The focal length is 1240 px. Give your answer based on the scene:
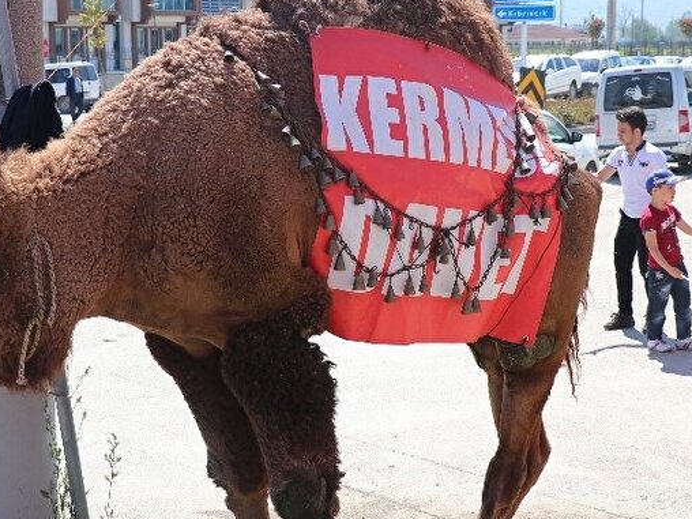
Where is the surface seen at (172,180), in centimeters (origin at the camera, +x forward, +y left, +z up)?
(406, 57, 26)

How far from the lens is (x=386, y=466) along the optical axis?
7169 mm

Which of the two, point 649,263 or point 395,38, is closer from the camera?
point 395,38

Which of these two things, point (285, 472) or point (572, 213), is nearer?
point (285, 472)

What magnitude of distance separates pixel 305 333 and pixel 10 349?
104cm

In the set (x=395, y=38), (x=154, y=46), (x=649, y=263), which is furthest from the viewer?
(x=154, y=46)

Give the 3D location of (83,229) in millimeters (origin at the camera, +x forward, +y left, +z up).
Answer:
(3895, 828, 95)

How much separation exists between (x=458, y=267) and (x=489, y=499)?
1.17m

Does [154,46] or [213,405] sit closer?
[213,405]

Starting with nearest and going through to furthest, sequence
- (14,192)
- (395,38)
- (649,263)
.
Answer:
(14,192) → (395,38) → (649,263)

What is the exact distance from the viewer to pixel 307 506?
4.28 m

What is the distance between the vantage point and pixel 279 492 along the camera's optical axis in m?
4.26

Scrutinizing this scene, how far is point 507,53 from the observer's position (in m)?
5.22

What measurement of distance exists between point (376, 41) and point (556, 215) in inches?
44.4

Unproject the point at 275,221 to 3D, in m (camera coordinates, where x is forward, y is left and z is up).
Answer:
(4.21, 0.24, 0.13)

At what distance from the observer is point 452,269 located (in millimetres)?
4744

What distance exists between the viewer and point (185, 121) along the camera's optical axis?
414 centimetres

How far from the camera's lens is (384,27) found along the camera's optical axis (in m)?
4.70

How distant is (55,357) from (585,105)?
1541 inches

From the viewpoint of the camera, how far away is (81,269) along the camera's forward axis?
388 centimetres

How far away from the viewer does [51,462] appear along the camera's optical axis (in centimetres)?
534

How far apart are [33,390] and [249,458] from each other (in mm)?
1202

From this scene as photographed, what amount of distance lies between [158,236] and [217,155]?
1.10 ft
